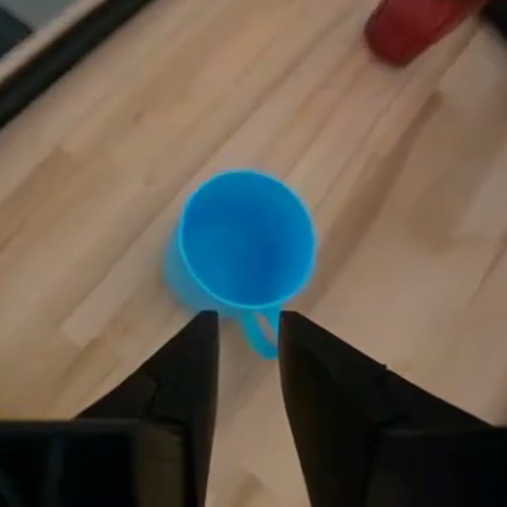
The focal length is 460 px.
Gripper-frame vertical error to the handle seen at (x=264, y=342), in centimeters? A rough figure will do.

down by 12 centimeters

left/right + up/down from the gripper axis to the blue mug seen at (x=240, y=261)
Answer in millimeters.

right by 9 millimeters / down by 65 millimeters

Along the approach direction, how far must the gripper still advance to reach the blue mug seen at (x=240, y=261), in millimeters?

228 millimeters

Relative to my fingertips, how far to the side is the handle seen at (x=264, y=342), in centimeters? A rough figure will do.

right by 3 centimeters

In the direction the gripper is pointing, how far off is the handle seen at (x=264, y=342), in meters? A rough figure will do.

0.20 meters

